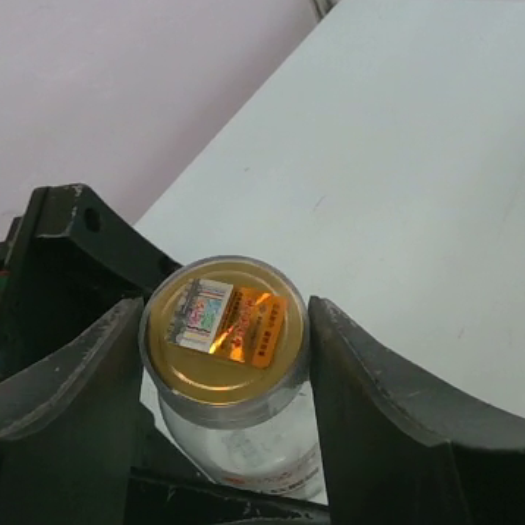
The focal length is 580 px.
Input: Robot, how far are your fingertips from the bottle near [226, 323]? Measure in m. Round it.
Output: 0.02 m
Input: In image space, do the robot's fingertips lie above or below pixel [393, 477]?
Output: above
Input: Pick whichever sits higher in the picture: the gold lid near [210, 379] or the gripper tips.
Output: the gripper tips
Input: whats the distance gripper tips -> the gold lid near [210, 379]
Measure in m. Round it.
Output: 0.03 m
